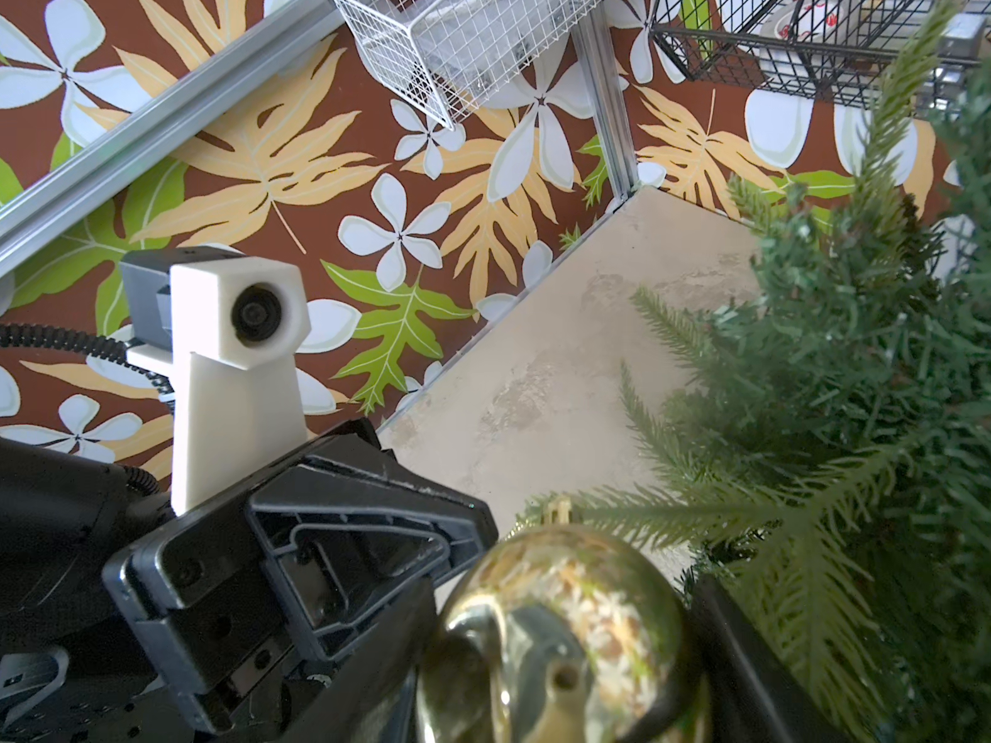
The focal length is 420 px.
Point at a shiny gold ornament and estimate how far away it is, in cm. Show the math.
Location: (554, 655)
Edge pixels: (436, 633), (683, 633)
Size in pixels = 683 - 436 = 247 px
Physical size ~ 4.3 cm
Distance = focal length * physical size / size in pixels = 420 * 4.3 / 247 = 7.3 cm
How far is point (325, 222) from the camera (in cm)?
51.1
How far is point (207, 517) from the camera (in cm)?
13.2
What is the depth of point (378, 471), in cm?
15.3
